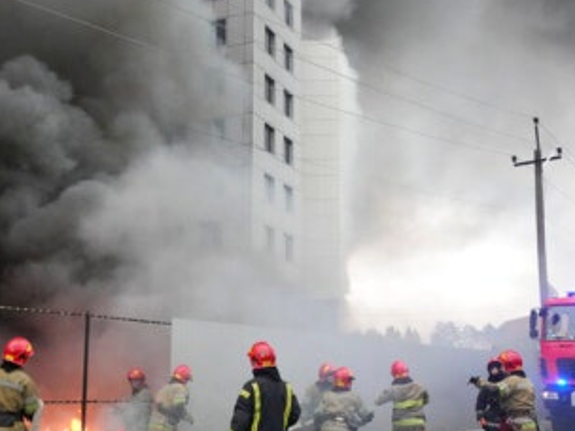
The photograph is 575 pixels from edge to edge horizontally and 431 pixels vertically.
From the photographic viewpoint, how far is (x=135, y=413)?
10.3 m

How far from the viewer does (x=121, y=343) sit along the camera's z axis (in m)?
16.8

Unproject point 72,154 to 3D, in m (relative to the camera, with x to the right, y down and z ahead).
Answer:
(-6.31, -1.81, 23.22)

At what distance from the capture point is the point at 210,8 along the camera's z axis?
34.2 m

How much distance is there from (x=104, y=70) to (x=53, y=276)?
25.8 feet

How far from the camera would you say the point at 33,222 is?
21.3 meters

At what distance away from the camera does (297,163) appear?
1469 inches

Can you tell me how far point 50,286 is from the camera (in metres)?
20.7

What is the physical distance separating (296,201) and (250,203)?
16.9 feet

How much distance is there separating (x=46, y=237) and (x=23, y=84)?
4.68 metres

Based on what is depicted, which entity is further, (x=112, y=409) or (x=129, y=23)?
(x=129, y=23)

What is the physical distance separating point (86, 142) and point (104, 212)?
2899 millimetres

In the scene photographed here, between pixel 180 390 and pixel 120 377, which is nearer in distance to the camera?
pixel 180 390

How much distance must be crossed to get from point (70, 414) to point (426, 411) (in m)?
7.60

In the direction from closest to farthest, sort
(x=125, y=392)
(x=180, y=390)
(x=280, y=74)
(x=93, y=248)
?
(x=180, y=390) < (x=125, y=392) < (x=93, y=248) < (x=280, y=74)

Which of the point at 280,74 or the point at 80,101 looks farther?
the point at 280,74

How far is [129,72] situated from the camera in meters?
25.6

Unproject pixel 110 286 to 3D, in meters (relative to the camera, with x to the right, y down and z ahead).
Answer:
(-4.74, 1.90, 21.20)

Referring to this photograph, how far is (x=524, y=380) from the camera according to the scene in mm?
8544

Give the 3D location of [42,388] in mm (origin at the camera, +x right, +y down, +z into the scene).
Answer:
(-5232, 3693, 16833)

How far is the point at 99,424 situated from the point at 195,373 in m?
1.71

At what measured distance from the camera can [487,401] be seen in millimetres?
10125

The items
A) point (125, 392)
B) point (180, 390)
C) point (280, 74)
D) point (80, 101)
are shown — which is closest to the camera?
point (180, 390)
